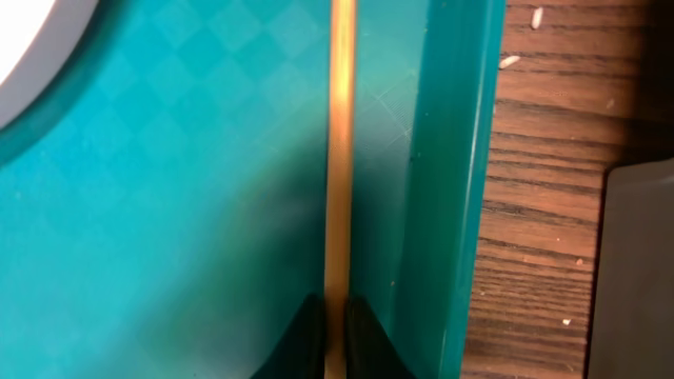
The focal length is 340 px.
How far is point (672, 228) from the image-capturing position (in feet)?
0.255

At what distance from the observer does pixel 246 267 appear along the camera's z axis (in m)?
0.101

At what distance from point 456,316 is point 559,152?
2.23 inches

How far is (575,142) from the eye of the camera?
98 mm

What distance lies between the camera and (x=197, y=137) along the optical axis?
0.102 metres

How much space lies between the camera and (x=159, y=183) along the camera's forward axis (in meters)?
0.103

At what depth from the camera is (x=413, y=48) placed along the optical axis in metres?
0.098

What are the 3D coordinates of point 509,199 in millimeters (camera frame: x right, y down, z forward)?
(51, 3, 99)

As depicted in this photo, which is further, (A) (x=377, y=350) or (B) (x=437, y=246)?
(B) (x=437, y=246)

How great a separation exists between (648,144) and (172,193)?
0.457ft

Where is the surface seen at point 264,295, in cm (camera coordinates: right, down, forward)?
(-2.0, 3.2, 10.1)

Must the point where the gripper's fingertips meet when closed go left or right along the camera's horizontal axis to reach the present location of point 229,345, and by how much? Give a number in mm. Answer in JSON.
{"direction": "left", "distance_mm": 31}

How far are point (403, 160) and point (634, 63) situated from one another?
7.2cm

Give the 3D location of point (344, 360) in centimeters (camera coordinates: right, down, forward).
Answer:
(0.3, 4.9, 9.7)

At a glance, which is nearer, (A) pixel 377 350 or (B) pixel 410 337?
(A) pixel 377 350

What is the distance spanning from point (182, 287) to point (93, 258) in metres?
0.030

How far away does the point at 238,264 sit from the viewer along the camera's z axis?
0.101m

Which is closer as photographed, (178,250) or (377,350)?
(377,350)

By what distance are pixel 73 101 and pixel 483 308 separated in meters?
0.140

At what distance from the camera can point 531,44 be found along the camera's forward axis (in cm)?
9.9

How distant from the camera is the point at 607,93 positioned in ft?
0.319

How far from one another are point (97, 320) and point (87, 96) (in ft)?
0.227

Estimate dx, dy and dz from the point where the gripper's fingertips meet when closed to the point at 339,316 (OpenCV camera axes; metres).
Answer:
(0.002, 0.002, 0.002)

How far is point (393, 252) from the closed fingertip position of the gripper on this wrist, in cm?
2.4
